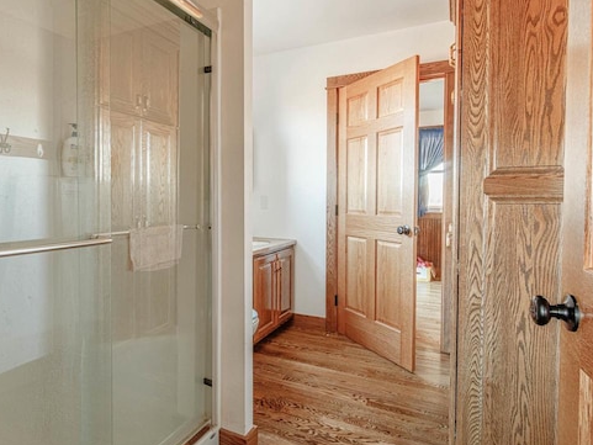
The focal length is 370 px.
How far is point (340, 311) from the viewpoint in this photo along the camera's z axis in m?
3.24

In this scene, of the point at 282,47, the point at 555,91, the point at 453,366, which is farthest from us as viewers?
the point at 282,47

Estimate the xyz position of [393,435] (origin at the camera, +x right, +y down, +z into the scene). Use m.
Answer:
(0.48, 1.06, 1.93)

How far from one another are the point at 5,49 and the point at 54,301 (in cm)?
96

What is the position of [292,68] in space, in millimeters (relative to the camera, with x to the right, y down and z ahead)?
(-42, -1425, 3400)

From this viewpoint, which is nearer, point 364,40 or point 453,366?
point 453,366

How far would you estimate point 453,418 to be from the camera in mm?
1445

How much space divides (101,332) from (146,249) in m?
0.36

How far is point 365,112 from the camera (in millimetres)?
3000

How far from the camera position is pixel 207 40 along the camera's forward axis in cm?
167

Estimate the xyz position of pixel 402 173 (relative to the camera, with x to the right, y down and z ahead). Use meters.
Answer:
(0.75, -0.36, 2.72)

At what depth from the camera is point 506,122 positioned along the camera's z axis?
1257 millimetres

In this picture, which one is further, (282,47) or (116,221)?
(282,47)

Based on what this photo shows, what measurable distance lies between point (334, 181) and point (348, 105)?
0.65 metres

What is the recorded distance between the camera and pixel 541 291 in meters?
1.25

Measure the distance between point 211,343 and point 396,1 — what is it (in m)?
2.52

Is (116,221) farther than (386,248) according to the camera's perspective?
No

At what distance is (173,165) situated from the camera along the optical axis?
1649 millimetres

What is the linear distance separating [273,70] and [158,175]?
7.51 ft

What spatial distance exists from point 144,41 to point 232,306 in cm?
123

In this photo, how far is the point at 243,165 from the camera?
1671 mm

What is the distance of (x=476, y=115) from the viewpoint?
1307 mm

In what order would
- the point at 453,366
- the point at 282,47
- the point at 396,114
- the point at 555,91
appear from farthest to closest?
the point at 282,47 > the point at 396,114 > the point at 453,366 > the point at 555,91
